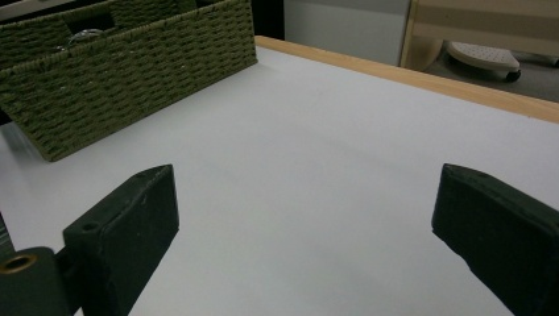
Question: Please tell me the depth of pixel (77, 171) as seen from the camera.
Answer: 0.354 m

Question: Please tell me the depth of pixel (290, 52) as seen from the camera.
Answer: 0.607 m

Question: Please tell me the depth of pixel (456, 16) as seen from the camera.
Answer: 1.223 m

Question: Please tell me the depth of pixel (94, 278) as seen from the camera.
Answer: 0.059 m

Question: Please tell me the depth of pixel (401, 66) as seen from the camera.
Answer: 1.475 m

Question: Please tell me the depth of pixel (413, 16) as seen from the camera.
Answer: 1.332 m

